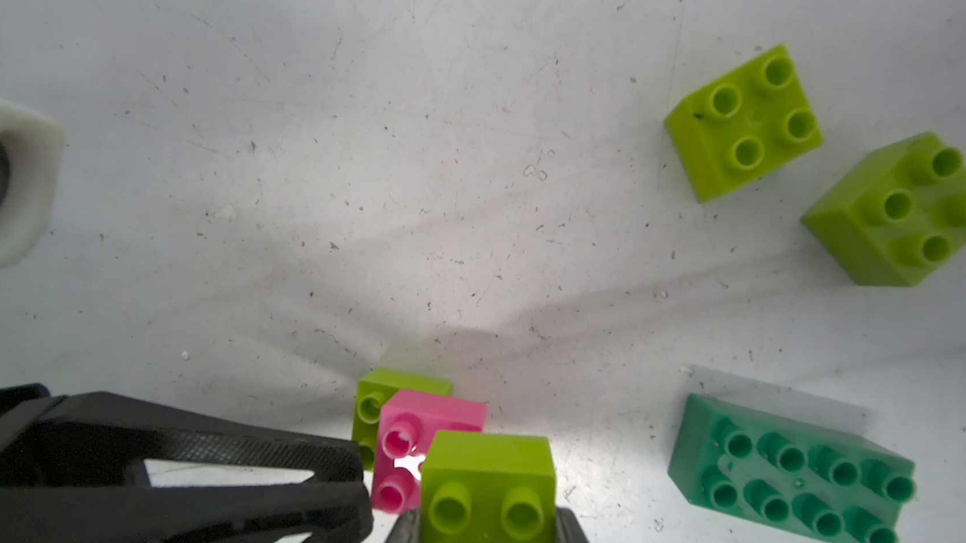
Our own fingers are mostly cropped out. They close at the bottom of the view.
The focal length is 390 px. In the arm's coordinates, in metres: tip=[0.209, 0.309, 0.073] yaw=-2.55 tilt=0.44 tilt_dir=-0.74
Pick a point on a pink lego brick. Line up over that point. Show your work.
Pink lego brick: at (416, 415)
Where the gripper would land: (493, 530)
Error right in the picture ~ -0.025 m
Error up in the picture ~ 0.020 m
Picture right, in the arm's axes = (cos(yaw), sin(yaw)) = (cos(-2.55), sin(-2.55)) = (-0.830, -0.558)
Picture up, in the arm's axes = (-sin(yaw), cos(yaw)) = (0.558, -0.830)
Move = error right * picture right + error up * picture up = -0.025 * (-0.830, -0.558) + 0.020 * (0.558, -0.830) = (0.032, -0.003) m
New position = tip + move = (0.209, 0.309) + (0.032, -0.003) = (0.241, 0.306) m
Length of the move = sqrt(0.032**2 + (-0.003)**2) = 0.032 m
Lined up before moving (within 0.02 m)? 0.032 >= 0.02, so no
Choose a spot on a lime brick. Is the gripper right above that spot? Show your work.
Lime brick: at (489, 477)
Where the gripper would land: (493, 530)
Error right in the picture ~ 0.000 m
Error up in the picture ~ 0.016 m
Picture right, in the arm's axes = (cos(yaw), sin(yaw)) = (cos(-2.55), sin(-2.55)) = (-0.830, -0.558)
Picture up, in the arm's axes = (-sin(yaw), cos(yaw)) = (0.558, -0.830)
Move = error right * picture right + error up * picture up = 0.000 * (-0.830, -0.558) + 0.016 * (0.558, -0.830) = (0.009, -0.013) m
New position = tip + move = (0.209, 0.309) + (0.009, -0.013) = (0.218, 0.296) m
Length of the move = sqrt(0.009**2 + (-0.013)**2) = 0.016 m
Lined up (within 0.02 m)? 0.016 < 0.02, so yes
